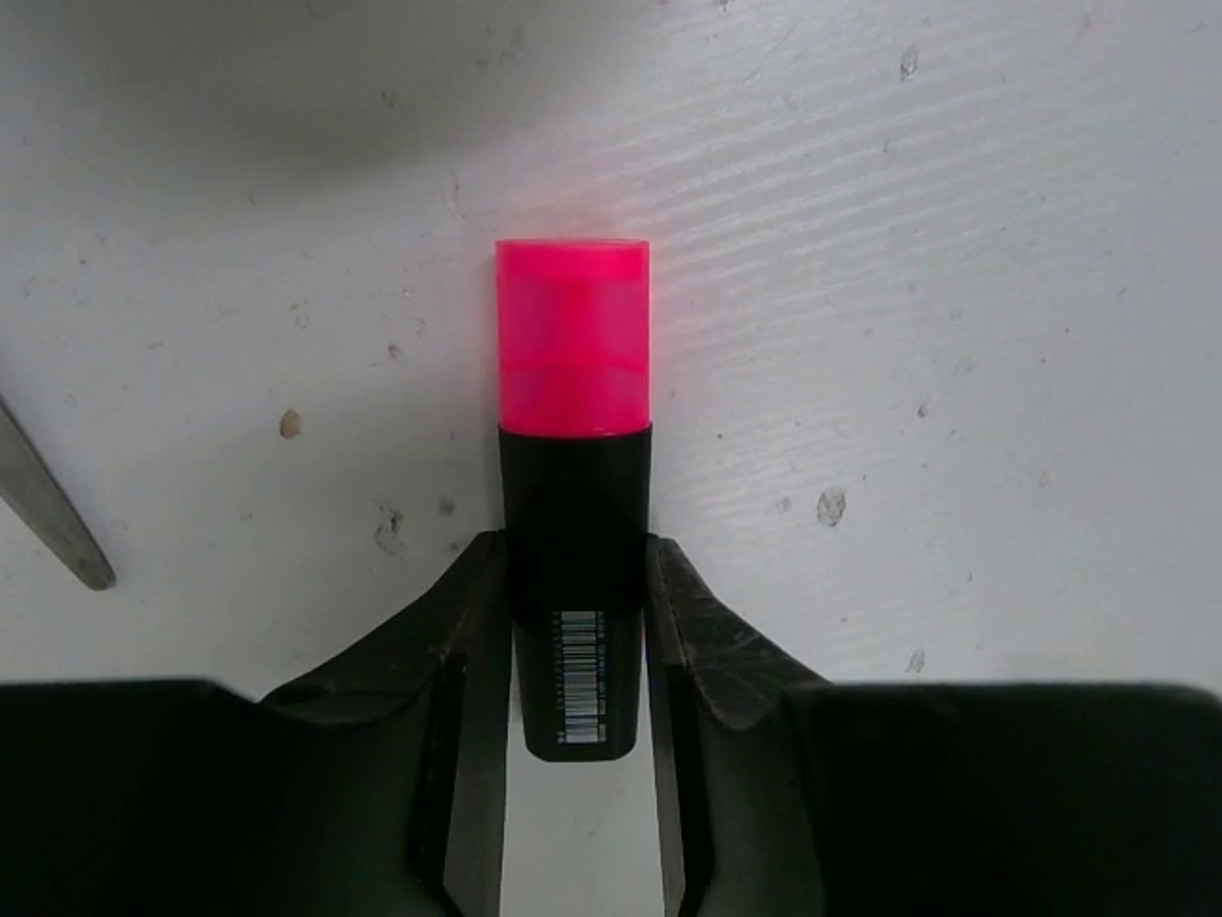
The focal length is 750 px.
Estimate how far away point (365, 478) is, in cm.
14.4
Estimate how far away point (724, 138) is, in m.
0.130
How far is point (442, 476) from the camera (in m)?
0.145
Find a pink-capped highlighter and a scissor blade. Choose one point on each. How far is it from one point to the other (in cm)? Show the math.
Pink-capped highlighter: at (569, 297), depth ≈ 11.8 cm
Scissor blade: at (31, 491), depth ≈ 13.7 cm
Difference in the image plane ≈ 10.6 cm
Depth difference = 13.7 - 11.8 = 1.9 cm
Straight-line distance = √(difference in the image plane² + depth difference²) = √(10.6² + 1.9²) = 10.8 cm
